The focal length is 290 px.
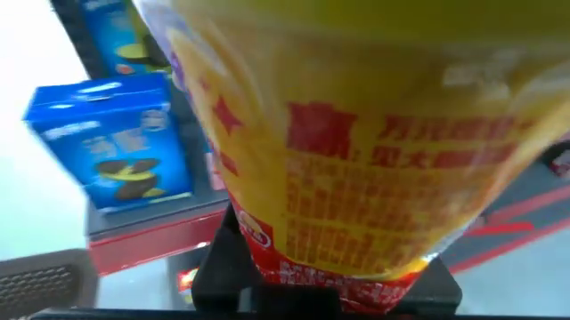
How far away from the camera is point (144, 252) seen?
10.78 inches
